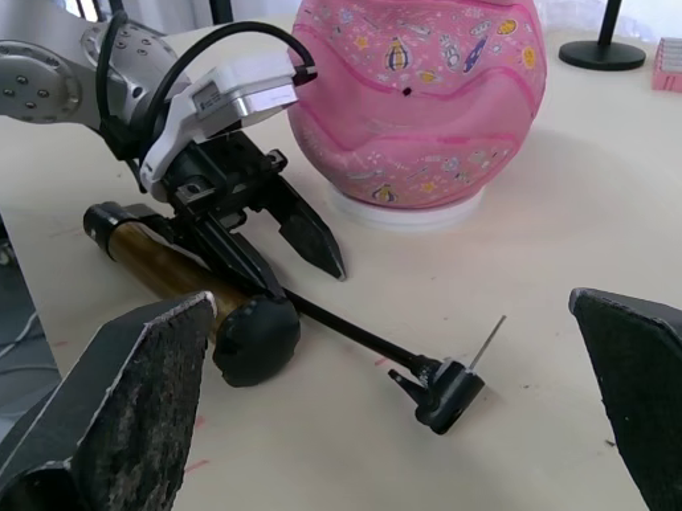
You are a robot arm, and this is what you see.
(1) Who's closer to the camera, the spot at 433,158 or the spot at 363,64?
Solution: The spot at 433,158.
(2) When you look at this photo, can you tell me which of the two, the spot at 138,94 or the spot at 347,73, is positioned farther away from the camera that took it?
Solution: The spot at 347,73.
(3) Checking: how far is the spot at 229,137 from my camera right now?
Solution: 294 millimetres.
(4) Let me check the distance from the spot at 229,137 to the spot at 505,445.
Solution: 211 millimetres.
(5) What's the camera depth reading for the spot at 356,438?
Solution: 217 millimetres.
(6) Distance of the spot at 505,445 from the lens?
Solution: 210 millimetres.
